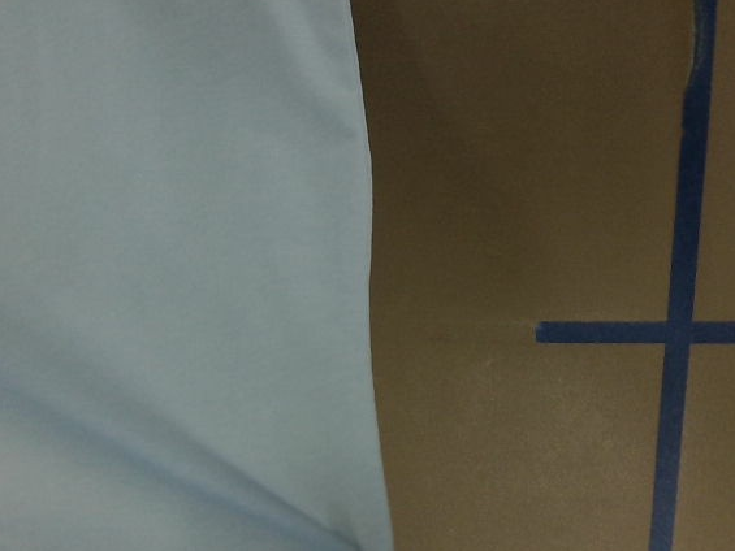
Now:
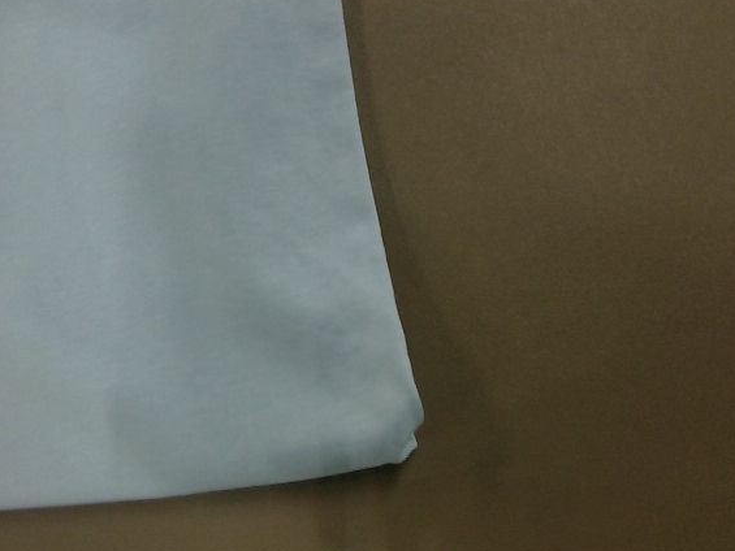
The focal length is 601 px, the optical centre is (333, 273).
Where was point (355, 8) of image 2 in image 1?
out of view
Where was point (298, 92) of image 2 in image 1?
out of view
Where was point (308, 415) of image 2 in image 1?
out of view
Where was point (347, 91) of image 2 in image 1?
out of view
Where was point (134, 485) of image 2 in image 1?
out of view
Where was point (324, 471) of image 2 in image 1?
out of view
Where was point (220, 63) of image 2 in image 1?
out of view
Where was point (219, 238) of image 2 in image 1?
out of view
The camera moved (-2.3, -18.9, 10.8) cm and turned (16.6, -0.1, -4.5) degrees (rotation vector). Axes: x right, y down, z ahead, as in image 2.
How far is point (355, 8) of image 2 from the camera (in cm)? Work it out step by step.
Same point in image 1: out of view, so can't triangulate
Depth ≈ 19.0 cm
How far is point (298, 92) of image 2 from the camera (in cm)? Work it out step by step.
Same point in image 1: out of view, so can't triangulate
Depth ≈ 18.8 cm
